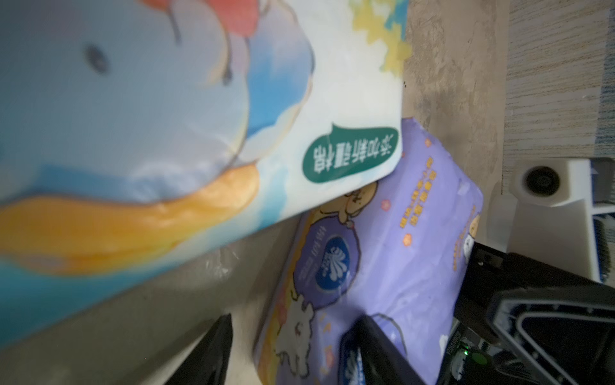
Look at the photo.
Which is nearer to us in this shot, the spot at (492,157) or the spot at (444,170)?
the spot at (444,170)
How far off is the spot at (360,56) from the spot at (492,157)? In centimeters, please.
40.9 centimeters
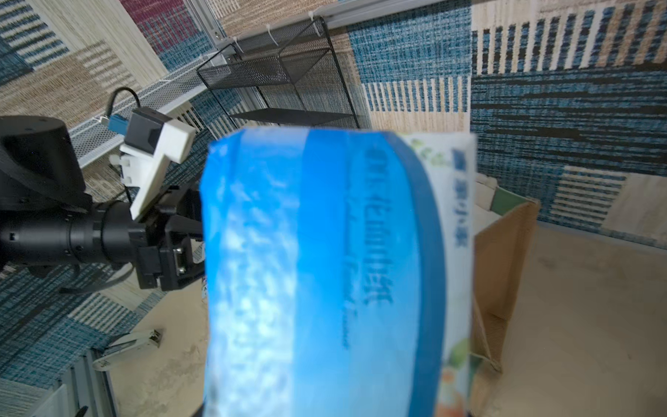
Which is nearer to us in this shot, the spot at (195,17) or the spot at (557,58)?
the spot at (557,58)
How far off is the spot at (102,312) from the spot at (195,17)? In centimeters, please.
76.4 centimeters
